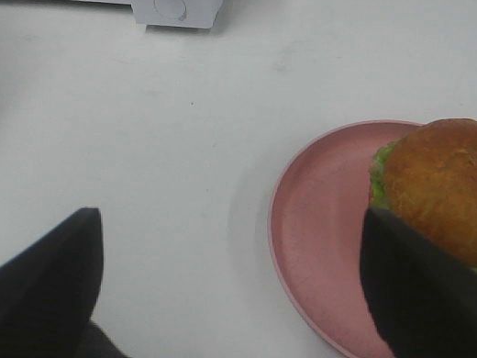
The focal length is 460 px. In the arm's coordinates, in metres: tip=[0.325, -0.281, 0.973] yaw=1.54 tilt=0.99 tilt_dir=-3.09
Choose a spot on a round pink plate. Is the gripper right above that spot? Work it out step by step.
Round pink plate: at (325, 220)
Spot straight below the gripper: below the image
Error right in the image ≈ 0.054 m
Error up in the image ≈ 0.107 m
Image right, in the arm's axes = (cos(yaw), sin(yaw)) = (cos(1.54), sin(1.54)) = (0.031, 1.000)
Image up, in the arm's axes = (-sin(yaw), cos(yaw)) = (-1.000, 0.031)
Move = error right · image right + error up · image up = 0.054 · (0.031, 1.000) + 0.107 · (-1.000, 0.031) = (-0.105, 0.057) m
New position = tip + move = (0.325, -0.281) + (-0.105, 0.057) = (0.220, -0.224) m
Length of the move = √((-0.105)² + 0.057²) = 0.119 m
Lined up (within 0.02 m)? 0.119 ≥ 0.02, so no
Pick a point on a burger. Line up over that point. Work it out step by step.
Burger: at (457, 189)
Spot straight below the gripper: below the image
Error right in the image ≈ 0.117 m
Error up in the image ≈ 0.077 m
Image right, in the arm's axes = (cos(yaw), sin(yaw)) = (cos(1.54), sin(1.54)) = (0.031, 1.000)
Image up, in the arm's axes = (-sin(yaw), cos(yaw)) = (-1.000, 0.031)
Move = error right · image right + error up · image up = 0.117 · (0.031, 1.000) + 0.077 · (-1.000, 0.031) = (-0.073, 0.119) m
New position = tip + move = (0.325, -0.281) + (-0.073, 0.119) = (0.252, -0.162) m
Length of the move = √((-0.073)² + 0.119²) = 0.140 m
Already lined up (within 0.02 m)? 0.140 ≥ 0.02, so no
